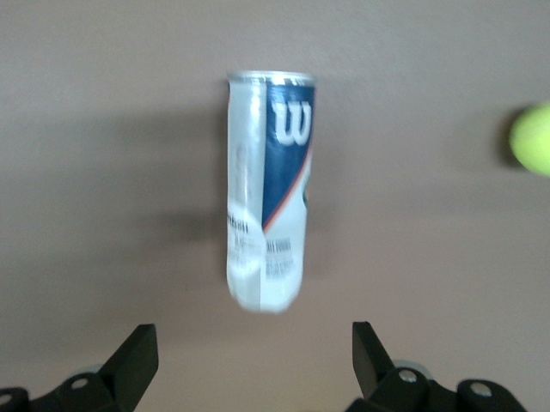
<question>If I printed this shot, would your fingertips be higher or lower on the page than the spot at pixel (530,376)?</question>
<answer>Higher.</answer>
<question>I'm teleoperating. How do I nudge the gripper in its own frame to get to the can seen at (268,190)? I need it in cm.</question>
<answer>1 cm right, 6 cm up, 10 cm forward.</answer>
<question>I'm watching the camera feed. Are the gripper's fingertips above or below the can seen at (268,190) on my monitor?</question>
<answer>Below.</answer>
